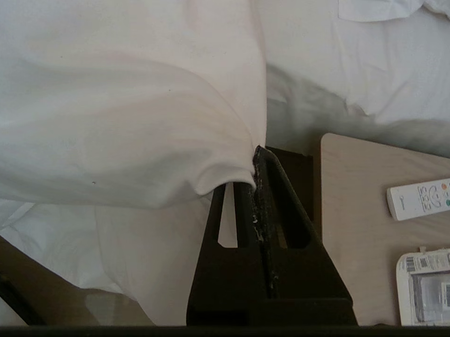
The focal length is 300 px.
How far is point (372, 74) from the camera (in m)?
0.425
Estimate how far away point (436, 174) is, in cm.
51.2
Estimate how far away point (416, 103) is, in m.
0.458
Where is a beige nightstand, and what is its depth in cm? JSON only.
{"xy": [365, 166], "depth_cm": 46.5}
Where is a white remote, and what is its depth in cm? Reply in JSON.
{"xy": [422, 199], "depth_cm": 46.3}
